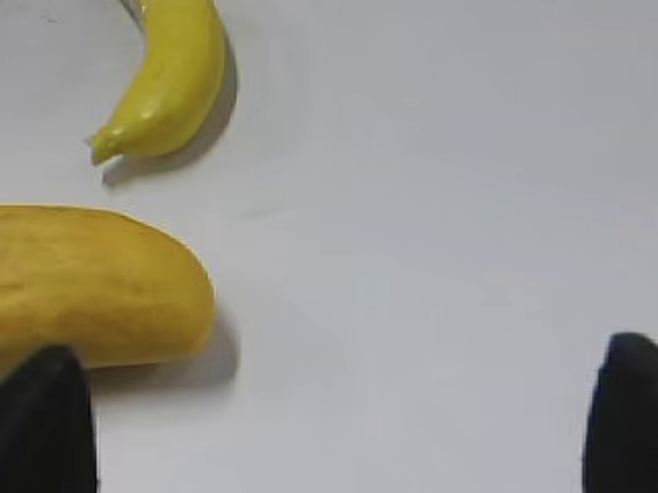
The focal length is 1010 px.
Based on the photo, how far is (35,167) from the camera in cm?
42.9

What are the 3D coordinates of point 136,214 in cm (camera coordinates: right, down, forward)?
(-7.9, -1.3, 41.5)

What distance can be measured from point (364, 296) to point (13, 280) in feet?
0.432

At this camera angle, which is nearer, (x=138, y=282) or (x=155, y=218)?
(x=138, y=282)

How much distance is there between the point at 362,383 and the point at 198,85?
142 mm

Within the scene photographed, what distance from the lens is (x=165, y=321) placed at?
0.342 m

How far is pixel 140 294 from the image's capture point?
0.339m

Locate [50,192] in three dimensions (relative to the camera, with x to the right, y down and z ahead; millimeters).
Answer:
(-115, -23, 420)

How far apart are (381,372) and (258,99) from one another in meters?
0.147

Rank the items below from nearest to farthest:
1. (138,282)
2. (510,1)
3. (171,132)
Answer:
(138,282), (171,132), (510,1)

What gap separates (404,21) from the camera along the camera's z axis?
0.481 m

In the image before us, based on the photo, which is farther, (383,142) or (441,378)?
(383,142)

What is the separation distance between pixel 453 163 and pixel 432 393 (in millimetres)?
110

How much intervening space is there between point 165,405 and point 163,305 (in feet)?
0.154

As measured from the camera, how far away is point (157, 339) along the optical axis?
0.344 m

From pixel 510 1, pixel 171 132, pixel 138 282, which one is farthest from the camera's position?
pixel 510 1

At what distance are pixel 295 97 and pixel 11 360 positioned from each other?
0.180m

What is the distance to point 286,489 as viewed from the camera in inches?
13.80

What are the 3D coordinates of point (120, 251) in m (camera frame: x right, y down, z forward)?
(-0.070, 0.002, 0.343)

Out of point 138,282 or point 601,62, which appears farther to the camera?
point 601,62

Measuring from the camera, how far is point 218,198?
0.421 m

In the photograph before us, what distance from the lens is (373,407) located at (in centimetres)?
36.7

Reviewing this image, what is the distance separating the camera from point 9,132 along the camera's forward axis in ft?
1.440
